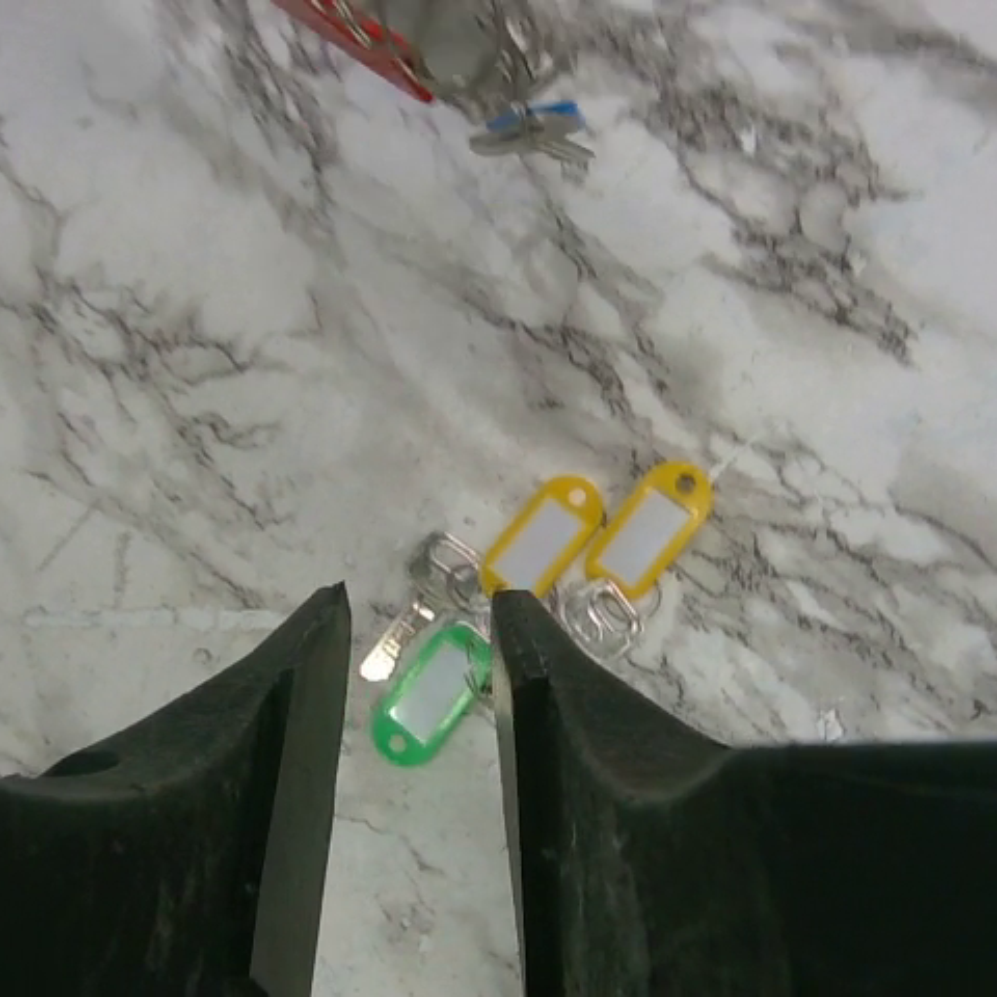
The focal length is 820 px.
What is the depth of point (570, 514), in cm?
25.8
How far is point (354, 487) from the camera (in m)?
0.271
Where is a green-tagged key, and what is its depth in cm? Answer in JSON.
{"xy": [422, 707], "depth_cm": 25.4}
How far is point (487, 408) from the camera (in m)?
0.270
